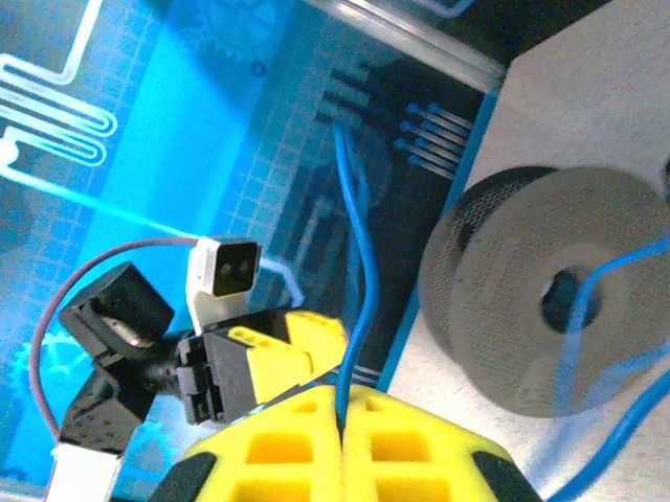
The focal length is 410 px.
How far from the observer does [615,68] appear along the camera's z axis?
49.8 centimetres

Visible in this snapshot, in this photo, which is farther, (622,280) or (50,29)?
(50,29)

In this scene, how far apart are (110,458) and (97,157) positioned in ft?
1.710

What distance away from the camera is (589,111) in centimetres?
51.3

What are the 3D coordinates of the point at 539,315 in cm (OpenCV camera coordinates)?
(15.3, 4.5, 30.8)

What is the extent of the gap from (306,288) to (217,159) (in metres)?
0.289

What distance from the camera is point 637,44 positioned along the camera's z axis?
0.478m

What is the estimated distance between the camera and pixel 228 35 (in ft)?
2.372

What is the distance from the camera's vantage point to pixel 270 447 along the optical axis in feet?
0.240

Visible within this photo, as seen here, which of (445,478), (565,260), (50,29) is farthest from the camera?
(50,29)

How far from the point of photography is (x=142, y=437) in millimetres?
757

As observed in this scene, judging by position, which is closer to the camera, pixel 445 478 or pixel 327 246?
pixel 445 478

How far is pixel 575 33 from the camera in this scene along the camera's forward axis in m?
0.601

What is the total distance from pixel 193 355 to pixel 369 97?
2.126 feet

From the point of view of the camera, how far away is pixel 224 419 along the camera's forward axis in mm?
268

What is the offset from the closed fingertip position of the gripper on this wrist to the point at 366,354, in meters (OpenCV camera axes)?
(0.060, 0.166, 0.740)

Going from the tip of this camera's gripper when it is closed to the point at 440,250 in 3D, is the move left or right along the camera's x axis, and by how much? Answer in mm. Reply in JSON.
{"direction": "right", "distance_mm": 85}

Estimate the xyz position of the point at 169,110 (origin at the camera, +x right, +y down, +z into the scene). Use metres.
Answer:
(-0.293, -0.254, 0.712)

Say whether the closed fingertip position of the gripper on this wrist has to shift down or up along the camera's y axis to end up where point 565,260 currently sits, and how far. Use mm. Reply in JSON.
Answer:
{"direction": "up", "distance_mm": 30}

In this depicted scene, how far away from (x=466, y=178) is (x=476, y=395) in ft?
1.397

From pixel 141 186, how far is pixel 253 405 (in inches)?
23.18

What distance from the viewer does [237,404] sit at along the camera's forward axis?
0.256 metres

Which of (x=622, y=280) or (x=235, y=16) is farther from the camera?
(x=235, y=16)

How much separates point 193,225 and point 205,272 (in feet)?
1.570

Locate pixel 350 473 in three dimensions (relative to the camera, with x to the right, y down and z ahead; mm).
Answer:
(2, 32, 59)

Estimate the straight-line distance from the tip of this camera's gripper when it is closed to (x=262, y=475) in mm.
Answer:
36

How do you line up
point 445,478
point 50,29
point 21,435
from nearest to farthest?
point 445,478 → point 50,29 → point 21,435
